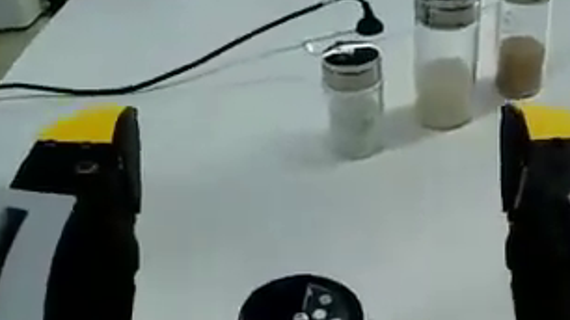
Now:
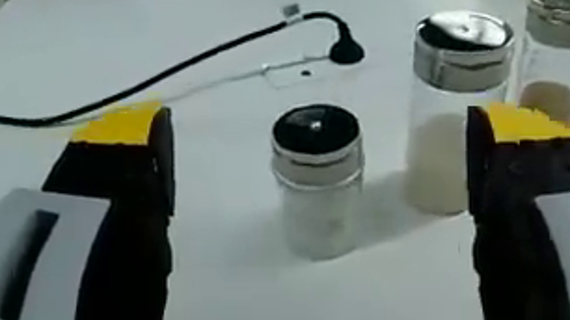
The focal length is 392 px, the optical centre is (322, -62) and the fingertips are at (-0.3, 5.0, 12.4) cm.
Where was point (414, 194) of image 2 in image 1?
[423, 115]
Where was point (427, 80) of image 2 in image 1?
[422, 21]
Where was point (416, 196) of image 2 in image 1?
[424, 116]
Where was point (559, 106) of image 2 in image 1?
[528, 52]
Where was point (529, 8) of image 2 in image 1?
out of view
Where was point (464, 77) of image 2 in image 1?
[447, 16]
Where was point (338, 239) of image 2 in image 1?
[369, 137]
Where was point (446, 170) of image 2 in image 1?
[443, 91]
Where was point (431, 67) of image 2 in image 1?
[425, 13]
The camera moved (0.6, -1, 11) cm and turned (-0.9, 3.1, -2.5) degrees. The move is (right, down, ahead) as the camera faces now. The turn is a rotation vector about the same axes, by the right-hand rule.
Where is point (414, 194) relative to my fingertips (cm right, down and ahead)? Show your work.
In image 1: (423, 115)
Lens distortion: too large to triangulate
Estimated depth ≈ 20.2 cm
Right of the camera ≈ 5.7 cm
Down from the camera ≈ 16.0 cm
Offset = (right, down, depth) − fingertips = (5.7, 16.0, 20.2) − (-0.3, 5.0, 12.4) = (6.0, 11.0, 7.8) cm
If I closed now, would that point be between the fingertips? no
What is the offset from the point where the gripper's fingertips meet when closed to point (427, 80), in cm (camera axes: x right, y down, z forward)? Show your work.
In image 1: (422, 21)
Lens distortion: too large to triangulate
Estimated depth ≈ 18.4 cm
Right of the camera ≈ 5.3 cm
Down from the camera ≈ 7.2 cm
Offset = (right, down, depth) − fingertips = (5.3, 7.2, 18.4) − (-0.3, 5.0, 12.4) = (5.6, 2.2, 6.0) cm
If I closed now, would that point be between the fingertips? no
